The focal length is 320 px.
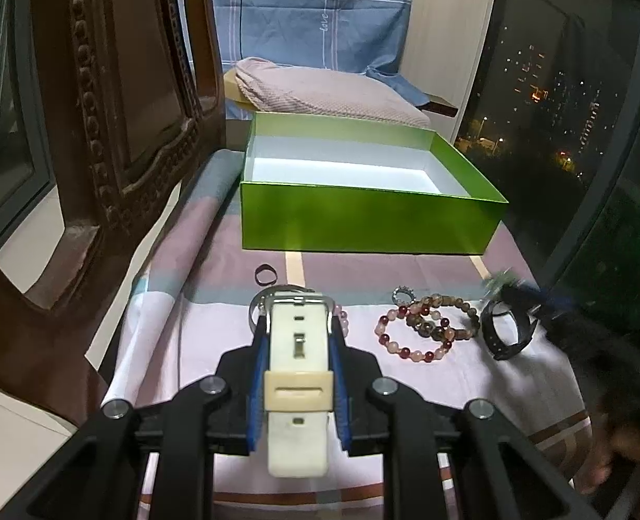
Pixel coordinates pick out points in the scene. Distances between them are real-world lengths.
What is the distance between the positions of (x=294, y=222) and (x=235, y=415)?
0.222 meters

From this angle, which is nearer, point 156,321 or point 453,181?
point 156,321

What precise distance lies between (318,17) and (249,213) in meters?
0.965

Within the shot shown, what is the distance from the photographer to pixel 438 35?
3.046ft

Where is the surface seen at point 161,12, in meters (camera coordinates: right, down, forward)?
(-0.129, -0.207, 0.183)

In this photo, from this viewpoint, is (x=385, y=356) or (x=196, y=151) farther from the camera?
(x=196, y=151)

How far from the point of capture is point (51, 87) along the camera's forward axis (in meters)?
0.101

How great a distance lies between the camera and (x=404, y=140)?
44.6cm

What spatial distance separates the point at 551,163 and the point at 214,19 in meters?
0.967

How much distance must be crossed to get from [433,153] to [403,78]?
0.755 meters

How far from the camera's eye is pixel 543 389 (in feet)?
0.708

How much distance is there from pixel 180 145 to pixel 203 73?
5.82 inches

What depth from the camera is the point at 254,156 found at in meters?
0.436

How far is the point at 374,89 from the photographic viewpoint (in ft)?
1.996

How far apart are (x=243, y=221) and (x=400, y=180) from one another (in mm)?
264

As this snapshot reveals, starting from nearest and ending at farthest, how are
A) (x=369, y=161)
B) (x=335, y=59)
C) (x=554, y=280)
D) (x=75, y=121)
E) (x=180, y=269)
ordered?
1. (x=75, y=121)
2. (x=180, y=269)
3. (x=369, y=161)
4. (x=554, y=280)
5. (x=335, y=59)

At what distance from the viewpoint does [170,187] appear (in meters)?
0.236

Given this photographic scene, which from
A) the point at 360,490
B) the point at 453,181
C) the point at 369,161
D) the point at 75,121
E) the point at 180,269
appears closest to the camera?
the point at 75,121

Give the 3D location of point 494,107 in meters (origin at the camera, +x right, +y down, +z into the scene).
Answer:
(0.697, -0.580, 1.016)

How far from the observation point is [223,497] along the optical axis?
0.142 m

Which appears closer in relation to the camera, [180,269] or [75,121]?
[75,121]

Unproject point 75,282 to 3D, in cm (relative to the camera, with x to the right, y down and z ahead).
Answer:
(-11.9, 1.3, 12.3)

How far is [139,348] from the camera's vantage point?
159 mm
